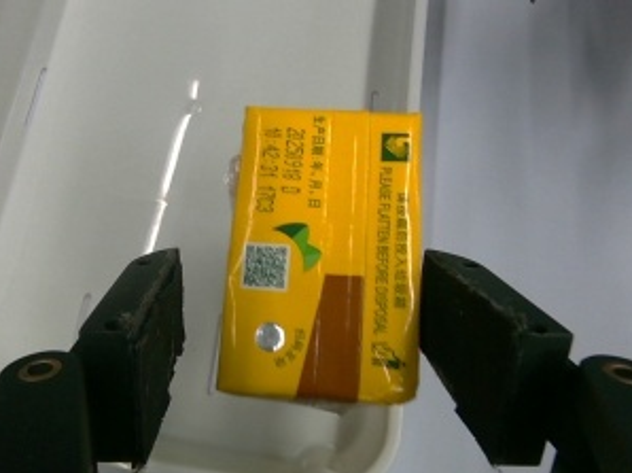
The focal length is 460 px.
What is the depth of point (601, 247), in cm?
19.5
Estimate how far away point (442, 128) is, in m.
0.22
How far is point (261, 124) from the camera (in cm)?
10.3
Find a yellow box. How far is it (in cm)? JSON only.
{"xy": [321, 306], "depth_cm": 9.3}
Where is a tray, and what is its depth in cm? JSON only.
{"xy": [88, 132], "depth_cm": 23.4}
